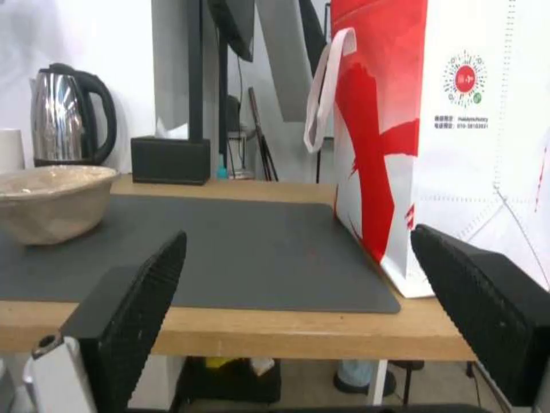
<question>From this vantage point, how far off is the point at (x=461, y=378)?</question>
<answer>1509 millimetres.</answer>
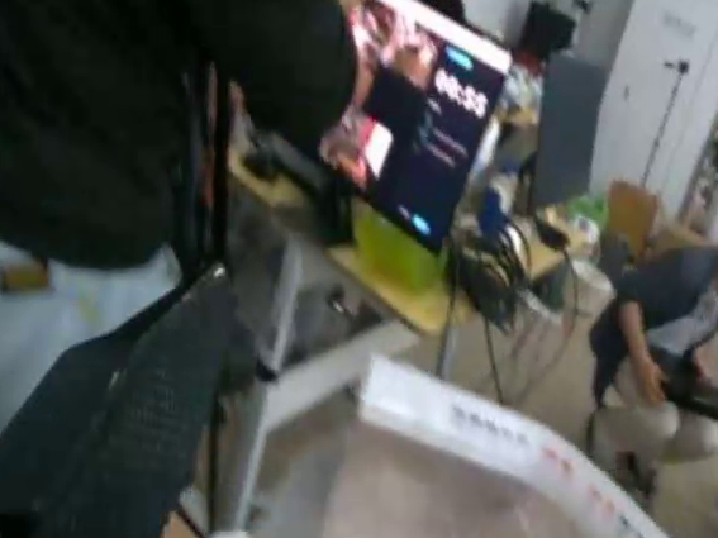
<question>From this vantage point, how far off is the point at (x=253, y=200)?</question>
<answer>1436 millimetres.</answer>
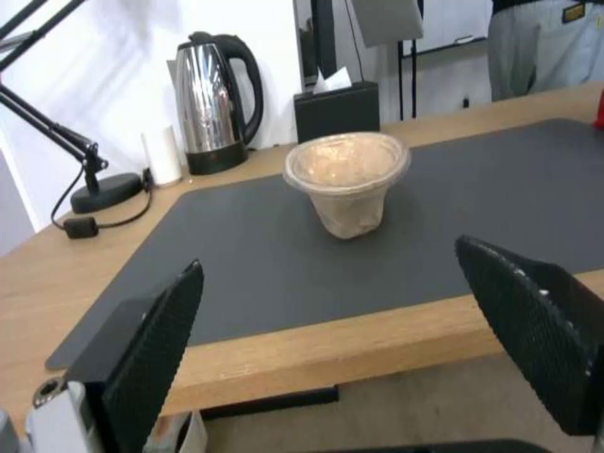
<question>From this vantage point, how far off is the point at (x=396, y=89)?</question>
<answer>2900 millimetres.</answer>
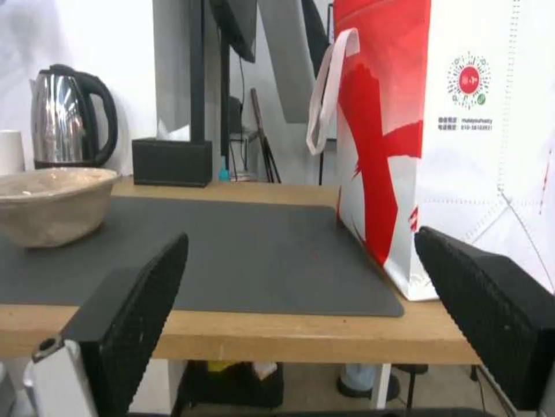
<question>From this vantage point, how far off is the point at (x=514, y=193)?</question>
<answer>309 millimetres.</answer>
